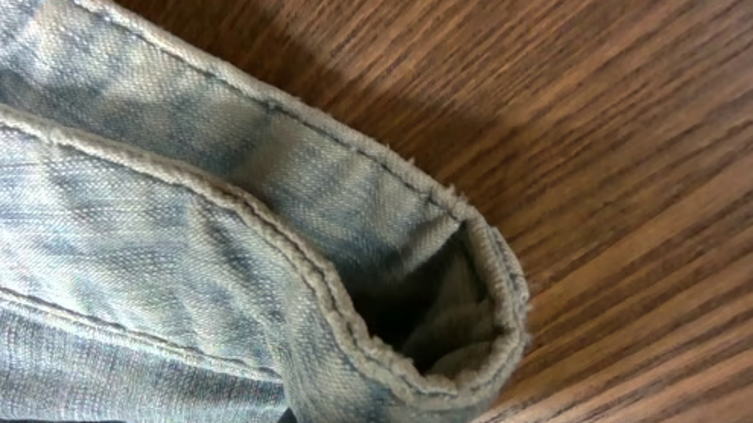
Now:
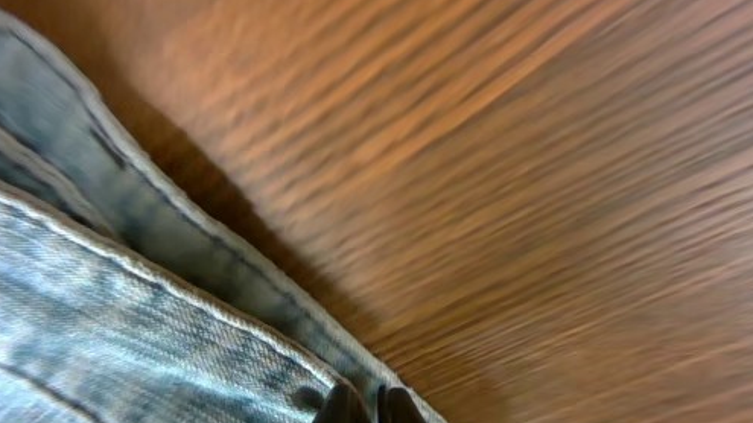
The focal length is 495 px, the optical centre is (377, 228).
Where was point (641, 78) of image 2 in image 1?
out of view
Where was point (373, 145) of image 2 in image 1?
out of view
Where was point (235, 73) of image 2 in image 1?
out of view
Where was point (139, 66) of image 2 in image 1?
out of view
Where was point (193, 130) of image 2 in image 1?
out of view
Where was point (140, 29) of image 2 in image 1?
out of view
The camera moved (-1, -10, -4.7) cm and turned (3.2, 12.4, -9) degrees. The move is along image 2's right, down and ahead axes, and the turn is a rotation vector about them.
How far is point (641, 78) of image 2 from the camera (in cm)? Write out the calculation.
Match in image 1: out of view, so can't triangulate
Estimated depth ≈ 8.6 cm
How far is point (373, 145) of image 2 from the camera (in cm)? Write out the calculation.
Match in image 1: out of view, so can't triangulate
Estimated depth ≈ 9.7 cm
